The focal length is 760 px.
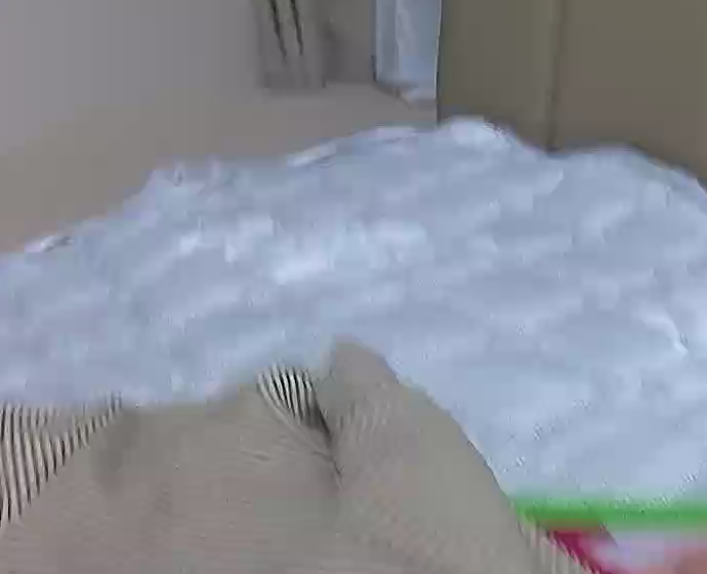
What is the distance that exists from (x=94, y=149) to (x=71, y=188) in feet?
0.78

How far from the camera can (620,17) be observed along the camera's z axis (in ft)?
1.96

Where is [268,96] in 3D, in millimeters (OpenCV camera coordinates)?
(-176, -385, 1513)

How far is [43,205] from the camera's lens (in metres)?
1.10

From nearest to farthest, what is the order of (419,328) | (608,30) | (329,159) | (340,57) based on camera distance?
(419,328)
(608,30)
(329,159)
(340,57)

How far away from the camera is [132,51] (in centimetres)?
140.8

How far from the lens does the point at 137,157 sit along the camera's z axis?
1253 millimetres

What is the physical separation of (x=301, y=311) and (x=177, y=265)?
0.370ft

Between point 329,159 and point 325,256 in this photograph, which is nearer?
point 325,256

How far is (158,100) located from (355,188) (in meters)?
1.00

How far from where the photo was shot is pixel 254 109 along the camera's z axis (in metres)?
1.44

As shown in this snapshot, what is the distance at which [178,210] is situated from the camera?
0.57m

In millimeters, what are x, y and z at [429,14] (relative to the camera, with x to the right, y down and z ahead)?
(129, -523, 1398)

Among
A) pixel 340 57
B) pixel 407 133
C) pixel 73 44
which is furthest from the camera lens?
pixel 340 57

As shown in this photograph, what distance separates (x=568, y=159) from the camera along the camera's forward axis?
616mm

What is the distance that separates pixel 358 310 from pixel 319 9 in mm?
1206

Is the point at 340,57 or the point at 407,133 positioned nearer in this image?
the point at 407,133

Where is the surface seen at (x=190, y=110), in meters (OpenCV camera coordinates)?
(-0.334, -0.361, 1.501)

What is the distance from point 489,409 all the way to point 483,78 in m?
0.50

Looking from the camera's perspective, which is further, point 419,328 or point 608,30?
point 608,30

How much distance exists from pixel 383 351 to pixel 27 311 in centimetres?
25.0

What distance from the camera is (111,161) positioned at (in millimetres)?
1268

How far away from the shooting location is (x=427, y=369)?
37.4cm
